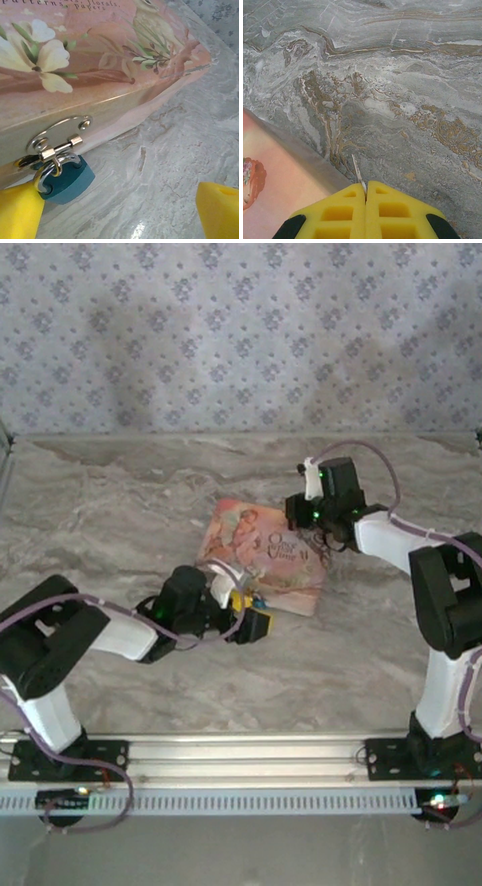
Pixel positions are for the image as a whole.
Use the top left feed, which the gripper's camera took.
Operator: Along the gripper's forward direction, how far do the fingertips have left to the box seen at (79,59)?
Robot: approx. 0.5 centimetres
Operator: Please tell me how far I should go up or down in the gripper's own frame to center on the box seen at (79,59).
Robot: up: 6.1 centimetres
Operator: Depth to the small blue padlock seen at (69,179), please.
Robot: approx. 8.7 centimetres
Operator: What vertical offset, in the gripper frame, lies between the small blue padlock seen at (69,179) and the gripper's approach axis?
Robot: up: 1.0 centimetres
Operator: how much do we shift the wrist sideways to center the fingers on the box seen at (79,59)
Robot: left: 1.5 centimetres
